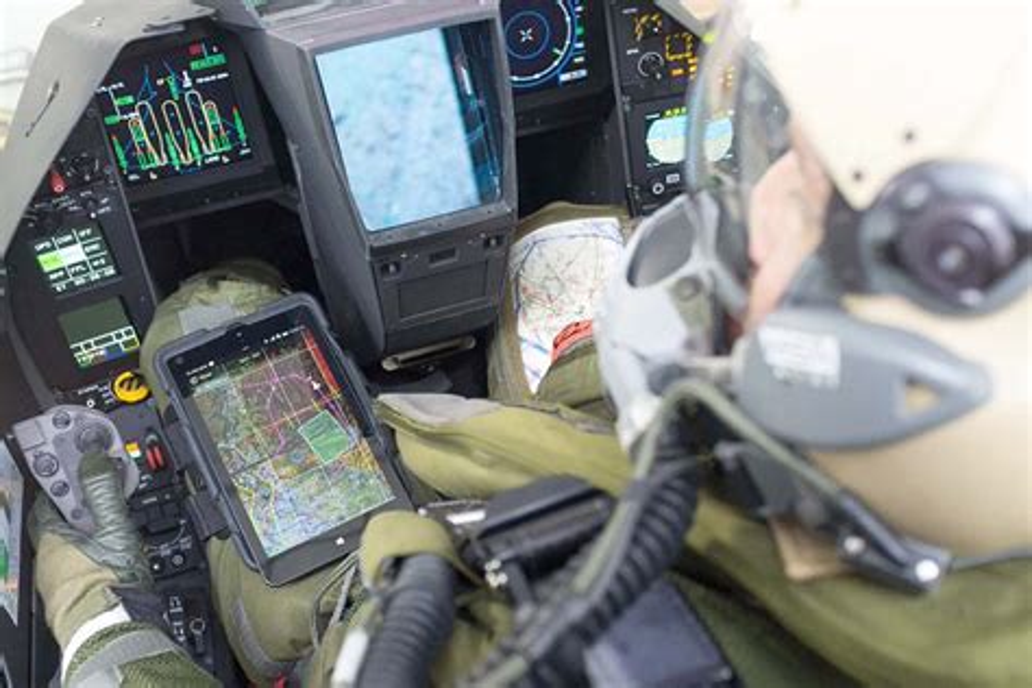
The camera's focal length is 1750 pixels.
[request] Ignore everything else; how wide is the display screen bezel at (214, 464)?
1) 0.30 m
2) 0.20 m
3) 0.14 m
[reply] 3
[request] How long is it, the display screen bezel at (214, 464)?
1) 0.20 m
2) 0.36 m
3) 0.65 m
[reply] 1
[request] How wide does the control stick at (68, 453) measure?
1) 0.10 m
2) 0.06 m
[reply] 1
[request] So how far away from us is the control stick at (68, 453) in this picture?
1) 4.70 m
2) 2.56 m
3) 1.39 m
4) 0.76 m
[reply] 3
